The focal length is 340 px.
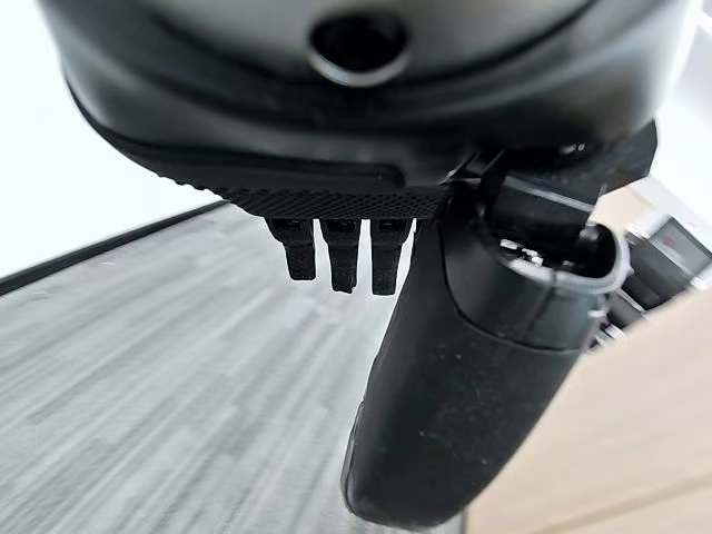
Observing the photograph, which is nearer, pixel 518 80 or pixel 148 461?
pixel 518 80

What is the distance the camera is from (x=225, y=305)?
823 mm

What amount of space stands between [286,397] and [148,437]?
0.839ft

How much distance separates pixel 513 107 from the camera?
0.05 metres

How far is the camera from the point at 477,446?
0.07 m

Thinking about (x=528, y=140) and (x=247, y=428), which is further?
(x=247, y=428)

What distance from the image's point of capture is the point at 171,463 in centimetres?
55.8

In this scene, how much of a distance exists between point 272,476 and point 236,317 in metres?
0.36

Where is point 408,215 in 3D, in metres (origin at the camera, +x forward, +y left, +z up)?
(0.088, -0.010, 0.017)

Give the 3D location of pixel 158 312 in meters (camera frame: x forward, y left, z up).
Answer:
(0.731, 0.462, -0.069)

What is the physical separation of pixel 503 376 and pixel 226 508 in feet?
2.17

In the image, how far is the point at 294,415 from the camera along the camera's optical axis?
2.367 feet

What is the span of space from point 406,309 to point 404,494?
0.04m

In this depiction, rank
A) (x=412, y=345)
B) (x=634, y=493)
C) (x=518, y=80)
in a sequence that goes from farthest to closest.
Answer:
(x=634, y=493) > (x=412, y=345) > (x=518, y=80)

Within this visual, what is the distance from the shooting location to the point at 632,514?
0.50 meters

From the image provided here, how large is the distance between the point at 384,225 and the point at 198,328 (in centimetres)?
74.6

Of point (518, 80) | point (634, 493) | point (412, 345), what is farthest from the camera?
point (634, 493)

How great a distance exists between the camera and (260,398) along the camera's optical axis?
71.0 cm

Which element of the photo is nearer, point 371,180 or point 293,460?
point 371,180

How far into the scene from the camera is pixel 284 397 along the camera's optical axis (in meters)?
0.74

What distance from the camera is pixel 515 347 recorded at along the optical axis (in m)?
0.05

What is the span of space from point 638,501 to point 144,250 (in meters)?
1.07

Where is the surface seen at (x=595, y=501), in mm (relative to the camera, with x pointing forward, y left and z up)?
(569, -378, -374)
